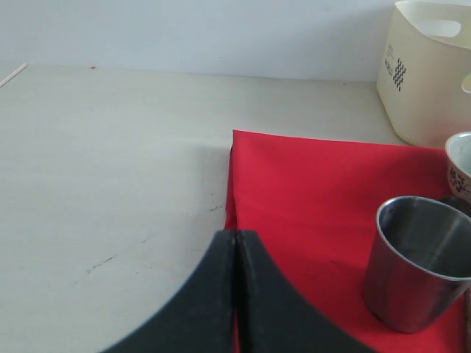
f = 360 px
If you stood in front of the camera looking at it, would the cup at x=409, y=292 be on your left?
yes
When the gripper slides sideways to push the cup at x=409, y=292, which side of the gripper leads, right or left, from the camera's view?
right
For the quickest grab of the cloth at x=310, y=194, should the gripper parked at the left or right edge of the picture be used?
right
